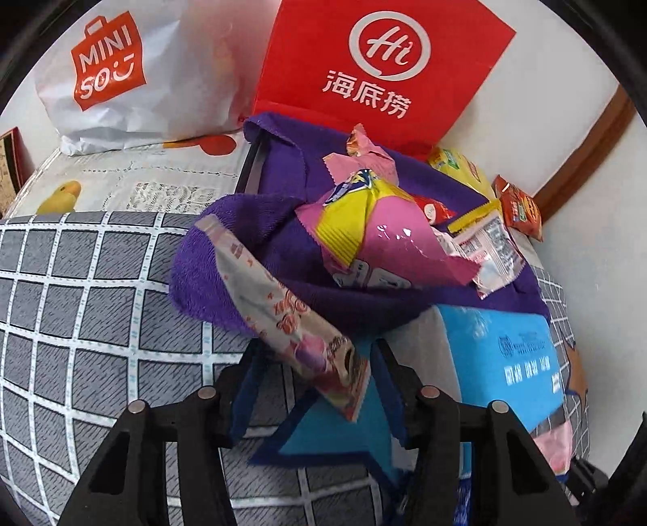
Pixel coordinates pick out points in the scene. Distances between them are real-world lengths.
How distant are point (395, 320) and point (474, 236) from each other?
163 millimetres

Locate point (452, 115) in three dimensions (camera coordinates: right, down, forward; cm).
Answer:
(15.7, -19.5, 21.3)

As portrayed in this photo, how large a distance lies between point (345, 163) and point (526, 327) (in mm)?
176

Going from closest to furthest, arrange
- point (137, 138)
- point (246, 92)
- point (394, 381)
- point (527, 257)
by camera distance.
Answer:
1. point (394, 381)
2. point (137, 138)
3. point (246, 92)
4. point (527, 257)

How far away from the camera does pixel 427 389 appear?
0.249 ft

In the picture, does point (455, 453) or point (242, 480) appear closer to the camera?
point (455, 453)

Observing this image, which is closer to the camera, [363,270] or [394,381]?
[394,381]

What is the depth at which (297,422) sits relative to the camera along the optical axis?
11.2cm

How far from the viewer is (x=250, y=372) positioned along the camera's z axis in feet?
0.30

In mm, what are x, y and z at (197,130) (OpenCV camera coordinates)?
(-130, -161, 208)

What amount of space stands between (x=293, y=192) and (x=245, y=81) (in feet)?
0.56

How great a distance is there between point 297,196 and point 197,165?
10.3 cm

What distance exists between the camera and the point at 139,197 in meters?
0.15

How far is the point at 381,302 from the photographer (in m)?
0.12

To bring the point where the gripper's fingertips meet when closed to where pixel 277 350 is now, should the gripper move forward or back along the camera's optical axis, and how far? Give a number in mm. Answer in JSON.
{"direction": "back", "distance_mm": 40}

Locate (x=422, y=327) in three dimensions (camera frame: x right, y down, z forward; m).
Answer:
(0.054, 0.024, 0.120)

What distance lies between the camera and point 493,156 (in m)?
0.37

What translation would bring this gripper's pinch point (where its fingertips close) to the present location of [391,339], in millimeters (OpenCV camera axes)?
(45, 1, 14)

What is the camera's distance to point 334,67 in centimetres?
17.9

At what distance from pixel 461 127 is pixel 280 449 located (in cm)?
49.9

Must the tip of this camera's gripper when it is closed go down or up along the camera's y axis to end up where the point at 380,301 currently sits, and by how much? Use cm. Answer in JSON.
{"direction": "up", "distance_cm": 2.4}

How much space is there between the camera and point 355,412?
0.12 meters

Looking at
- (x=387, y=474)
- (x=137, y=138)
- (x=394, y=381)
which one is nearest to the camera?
(x=394, y=381)

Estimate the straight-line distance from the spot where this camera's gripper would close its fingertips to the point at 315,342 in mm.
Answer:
35

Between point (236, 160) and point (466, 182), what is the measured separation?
1.039 feet

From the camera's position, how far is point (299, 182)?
200 millimetres

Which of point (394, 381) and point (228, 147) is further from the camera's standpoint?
point (228, 147)
